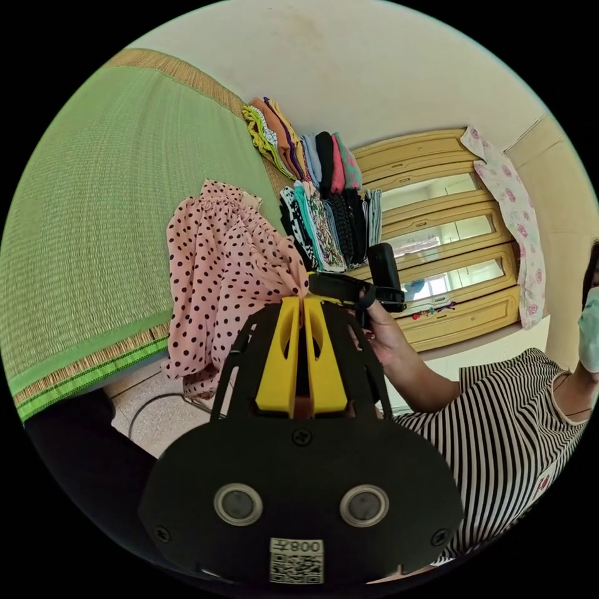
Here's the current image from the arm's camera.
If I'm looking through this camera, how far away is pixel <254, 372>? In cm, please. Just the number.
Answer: 7.3
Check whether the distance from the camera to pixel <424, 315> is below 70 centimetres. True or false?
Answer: False
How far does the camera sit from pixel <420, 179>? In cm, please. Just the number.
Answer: 99.7
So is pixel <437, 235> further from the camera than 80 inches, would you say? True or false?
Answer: False
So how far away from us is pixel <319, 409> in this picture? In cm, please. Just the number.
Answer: 6.1
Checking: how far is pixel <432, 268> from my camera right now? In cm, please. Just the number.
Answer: 120.0
